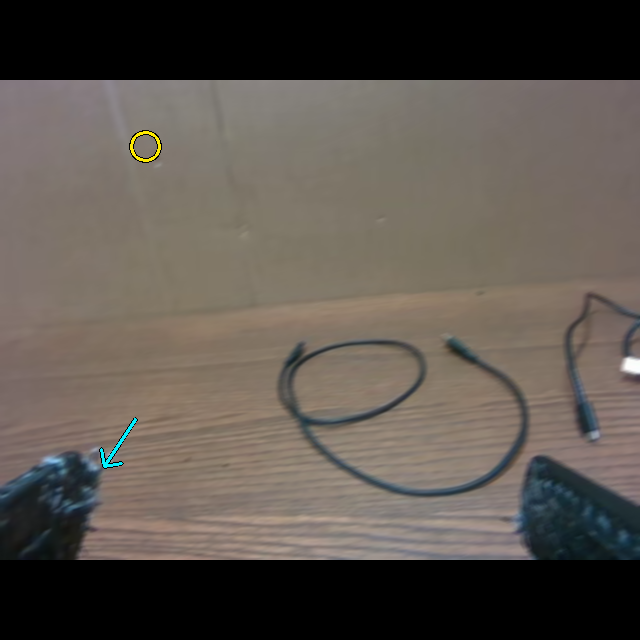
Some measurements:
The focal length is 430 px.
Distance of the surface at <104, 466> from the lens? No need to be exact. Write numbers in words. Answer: three hundred seventy-eight millimetres
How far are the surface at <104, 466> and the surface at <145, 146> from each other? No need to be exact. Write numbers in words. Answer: four hundred twelve millimetres
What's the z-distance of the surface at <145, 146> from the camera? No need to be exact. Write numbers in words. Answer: five hundred seventy millimetres
